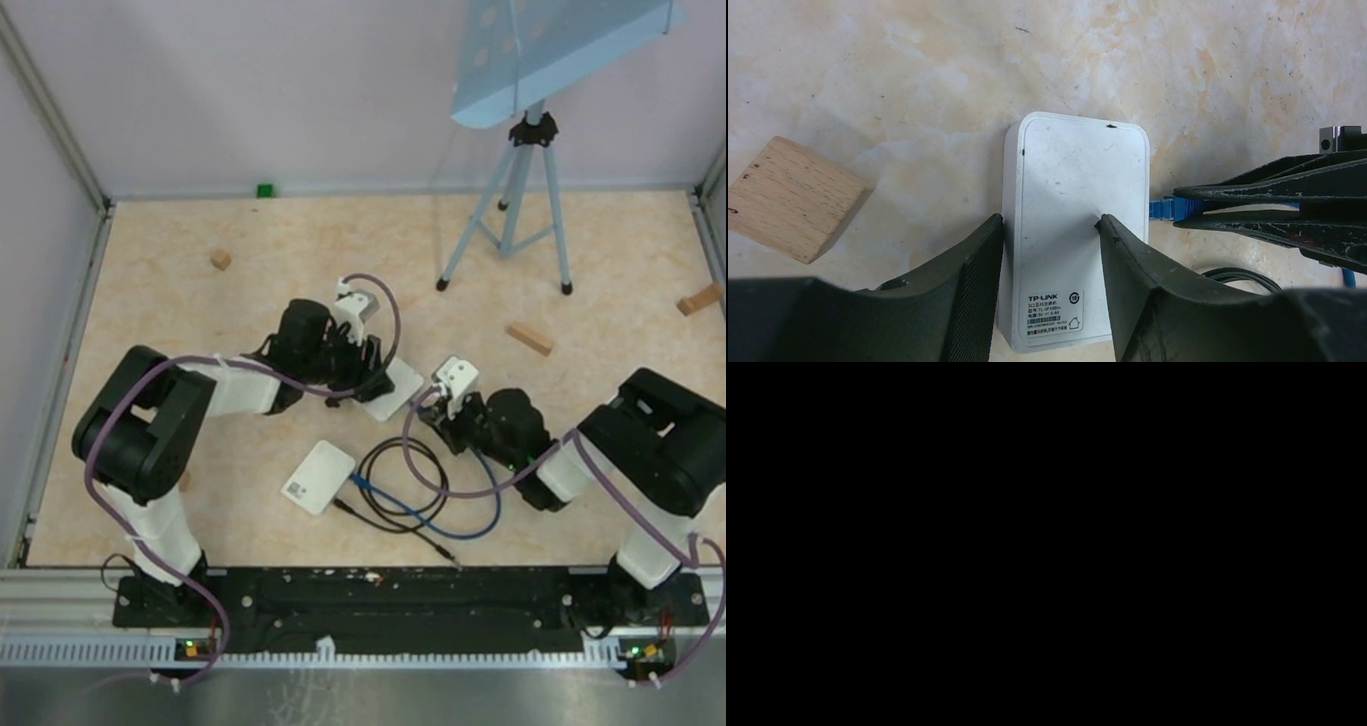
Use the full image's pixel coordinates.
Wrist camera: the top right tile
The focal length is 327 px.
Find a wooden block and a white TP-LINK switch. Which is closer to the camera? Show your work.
Wooden block: at (792, 197), depth: about 9.9 cm
White TP-LINK switch: at (1075, 174), depth: about 14.7 cm
Compare the depths: 9.9 < 14.7
Closer to the camera: wooden block
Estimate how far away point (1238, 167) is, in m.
0.220
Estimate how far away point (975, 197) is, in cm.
15.1
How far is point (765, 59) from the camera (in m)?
0.122
